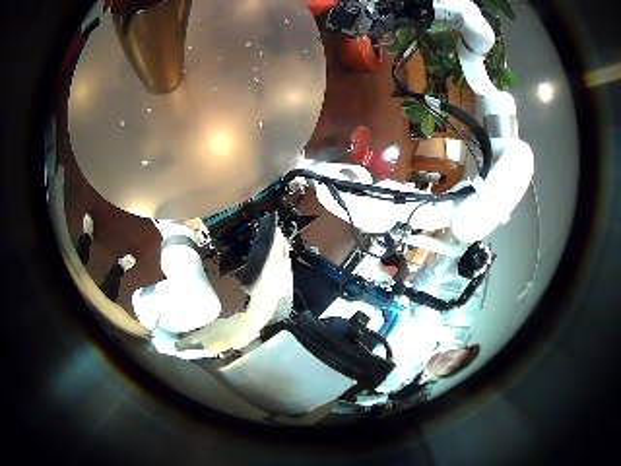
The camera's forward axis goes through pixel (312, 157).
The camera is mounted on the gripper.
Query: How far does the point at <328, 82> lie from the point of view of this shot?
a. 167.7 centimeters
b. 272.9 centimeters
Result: a
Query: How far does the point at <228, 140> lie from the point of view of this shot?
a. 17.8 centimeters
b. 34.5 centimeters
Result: b
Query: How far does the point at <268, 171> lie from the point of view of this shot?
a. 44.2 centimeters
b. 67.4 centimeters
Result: a
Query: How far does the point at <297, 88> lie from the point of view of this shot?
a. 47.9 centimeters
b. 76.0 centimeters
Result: a
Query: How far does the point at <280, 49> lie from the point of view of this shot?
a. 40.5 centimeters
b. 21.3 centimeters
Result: a
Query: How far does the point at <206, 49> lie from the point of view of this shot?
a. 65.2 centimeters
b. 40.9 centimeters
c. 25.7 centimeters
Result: c
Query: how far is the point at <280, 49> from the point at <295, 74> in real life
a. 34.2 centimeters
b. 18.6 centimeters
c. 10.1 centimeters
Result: c
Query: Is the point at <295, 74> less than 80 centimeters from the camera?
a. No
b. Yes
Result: b
